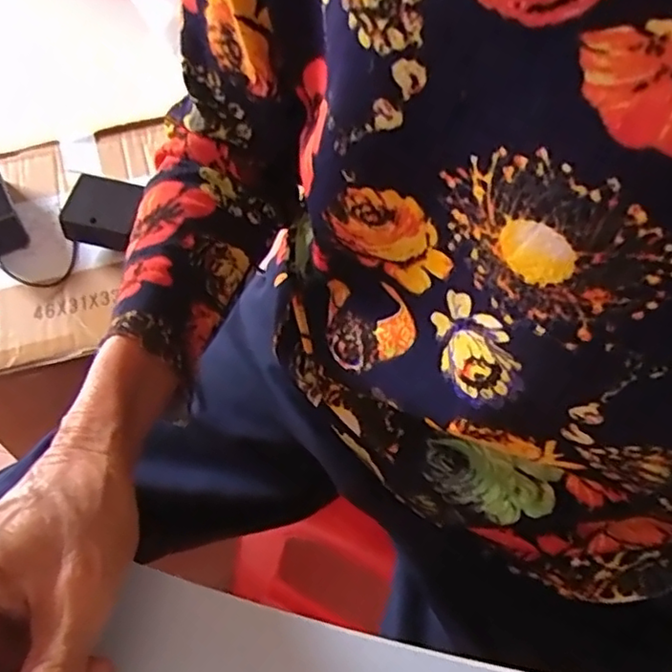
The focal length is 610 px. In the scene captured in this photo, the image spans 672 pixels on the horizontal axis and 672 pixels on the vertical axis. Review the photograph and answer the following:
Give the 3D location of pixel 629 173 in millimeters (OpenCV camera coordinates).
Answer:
(83, -46, 185)

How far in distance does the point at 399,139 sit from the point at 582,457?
15.8cm

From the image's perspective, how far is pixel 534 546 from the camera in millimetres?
345

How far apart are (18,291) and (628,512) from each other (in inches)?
23.07

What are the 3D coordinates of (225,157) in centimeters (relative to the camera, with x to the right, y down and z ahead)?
(-6.5, -10.2, 34.9)

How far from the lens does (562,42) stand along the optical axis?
174 millimetres

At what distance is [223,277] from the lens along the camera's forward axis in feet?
1.123

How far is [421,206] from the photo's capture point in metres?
0.252

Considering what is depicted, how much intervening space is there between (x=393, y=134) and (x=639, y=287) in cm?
9.9

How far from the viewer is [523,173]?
7.99 inches

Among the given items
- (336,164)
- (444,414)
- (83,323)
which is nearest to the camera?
(336,164)

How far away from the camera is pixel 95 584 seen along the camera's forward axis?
0.200 m

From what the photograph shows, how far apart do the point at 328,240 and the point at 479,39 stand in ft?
0.426

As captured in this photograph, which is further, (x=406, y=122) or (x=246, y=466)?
(x=246, y=466)

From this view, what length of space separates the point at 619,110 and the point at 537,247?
5.0 centimetres

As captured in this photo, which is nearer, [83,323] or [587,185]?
[587,185]

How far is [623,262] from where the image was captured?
0.665 ft

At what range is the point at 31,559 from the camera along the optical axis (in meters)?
0.195

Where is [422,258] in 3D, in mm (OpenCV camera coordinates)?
(36, -34, 273)

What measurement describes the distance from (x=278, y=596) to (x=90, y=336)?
394mm

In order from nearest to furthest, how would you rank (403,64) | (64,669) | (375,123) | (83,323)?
(64,669), (403,64), (375,123), (83,323)

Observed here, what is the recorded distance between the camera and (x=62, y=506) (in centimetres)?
20.7

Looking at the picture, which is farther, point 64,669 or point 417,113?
point 417,113
